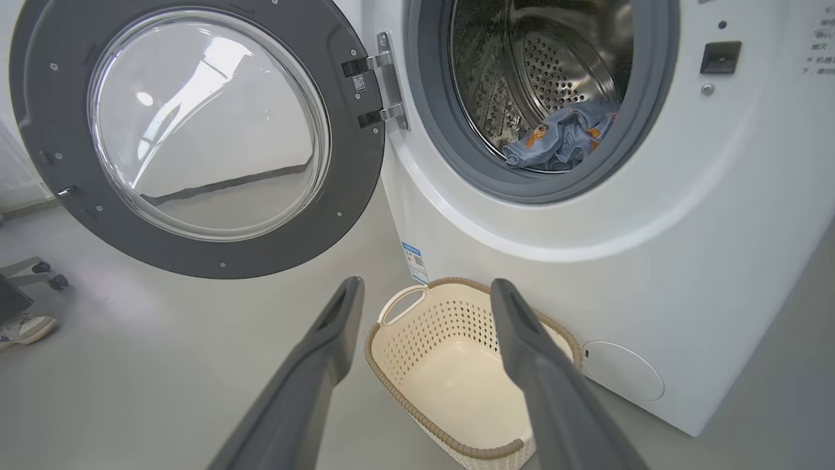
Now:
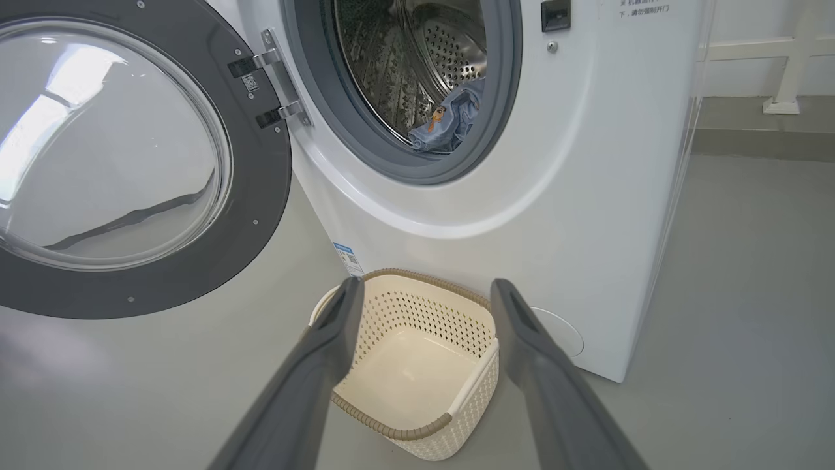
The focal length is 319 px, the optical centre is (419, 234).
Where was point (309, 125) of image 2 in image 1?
[405, 128]
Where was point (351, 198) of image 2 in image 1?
[433, 203]
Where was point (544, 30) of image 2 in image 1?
[702, 71]
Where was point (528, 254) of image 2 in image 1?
[624, 292]
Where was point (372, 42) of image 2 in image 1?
[475, 51]
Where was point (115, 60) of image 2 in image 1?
[245, 53]
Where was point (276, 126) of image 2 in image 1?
[375, 127]
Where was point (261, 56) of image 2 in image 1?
[374, 58]
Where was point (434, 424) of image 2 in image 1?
[506, 448]
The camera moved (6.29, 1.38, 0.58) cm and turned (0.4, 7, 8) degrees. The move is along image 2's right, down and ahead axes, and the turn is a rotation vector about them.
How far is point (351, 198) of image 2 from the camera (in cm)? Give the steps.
Match in image 1: (433, 203)
Lens distortion: small
Without the rotation = (433, 203) rotated by (-0.4, -7, -8) degrees = (390, 206)
Parallax in x = 390 - 351 = 39 px
Pixels from centre = 390 - 419 = -29 px
Depth = (focal length * move right - pixels from centre * move ahead) / parallax = (319 * 6.29 - (-29) * 0.58) / 39 = (2006.51 - (-16.82)) / 39 = 2023.33 / 39 = 51.9 cm
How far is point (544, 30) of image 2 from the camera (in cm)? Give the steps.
Match in image 1: (702, 71)
Lens distortion: too large to triangulate
Depth by eye ~ 24.1 cm
